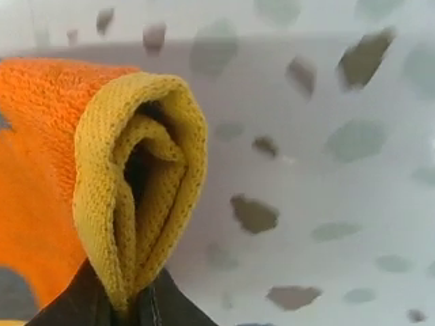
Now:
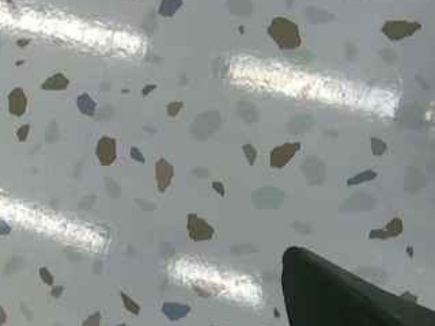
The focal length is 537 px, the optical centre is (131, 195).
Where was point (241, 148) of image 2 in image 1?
[284, 72]
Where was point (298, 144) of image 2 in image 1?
[388, 34]
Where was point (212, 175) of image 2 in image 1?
[250, 130]
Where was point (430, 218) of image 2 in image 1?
out of view
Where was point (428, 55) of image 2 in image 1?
out of view
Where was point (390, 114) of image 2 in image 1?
out of view
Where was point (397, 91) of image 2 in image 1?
out of view
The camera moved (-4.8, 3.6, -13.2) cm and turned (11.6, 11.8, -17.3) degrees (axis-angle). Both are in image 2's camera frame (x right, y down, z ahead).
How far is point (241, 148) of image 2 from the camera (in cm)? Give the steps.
In image 1: (284, 72)
Lens distortion: small
Without the rotation = (284, 72) rotated by (-11.6, -11.8, 17.3) degrees = (181, 216)
Parallax in y = 216 - 148 = 68 px
Pixels from centre = 216 - 195 = 21 px
Depth = (focal length * move down - pixels from centre * move ahead) / parallax = (537 * 3.6 - 21 * (-13.2)) / 68 = (1933.2 - (-277.2)) / 68 = 2210.4 / 68 = 32.5 cm
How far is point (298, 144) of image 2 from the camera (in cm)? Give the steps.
In image 1: (388, 34)
Lens distortion: small
Without the rotation = (388, 34) rotated by (-11.6, -11.8, 17.3) degrees = (276, 212)
Parallax in y = 212 - 144 = 68 px
Pixels from centre = 212 - 195 = 17 px
Depth = (focal length * move down - pixels from centre * move ahead) / parallax = (537 * 3.6 - 17 * (-13.2)) / 68 = (1933.2 - (-224.4)) / 68 = 2157.6 / 68 = 31.7 cm
